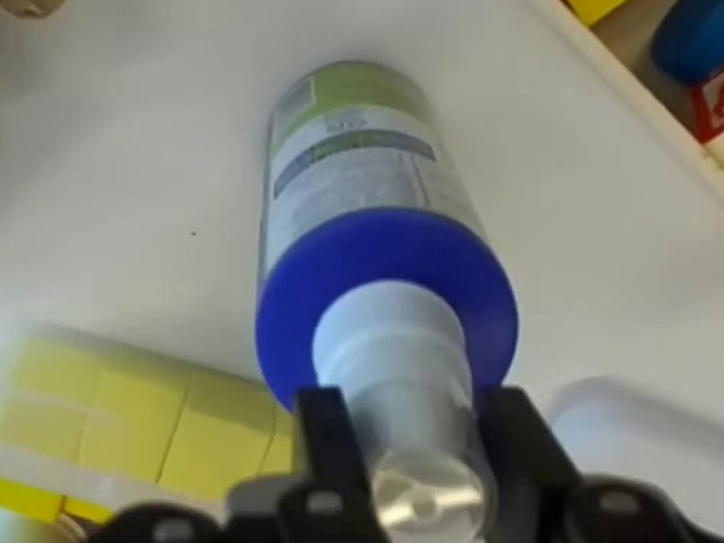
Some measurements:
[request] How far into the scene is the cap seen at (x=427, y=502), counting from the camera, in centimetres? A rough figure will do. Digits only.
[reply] 15
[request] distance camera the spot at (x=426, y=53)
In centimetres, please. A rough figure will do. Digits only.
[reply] 33
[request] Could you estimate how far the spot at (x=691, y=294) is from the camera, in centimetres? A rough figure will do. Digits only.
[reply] 36
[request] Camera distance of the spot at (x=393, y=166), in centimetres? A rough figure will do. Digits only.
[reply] 22
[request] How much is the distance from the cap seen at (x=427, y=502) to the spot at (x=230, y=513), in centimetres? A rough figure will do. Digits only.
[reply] 3
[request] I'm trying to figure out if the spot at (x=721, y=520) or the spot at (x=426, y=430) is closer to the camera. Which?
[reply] spot at (x=426, y=430)
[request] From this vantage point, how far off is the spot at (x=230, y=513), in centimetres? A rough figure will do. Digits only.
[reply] 13
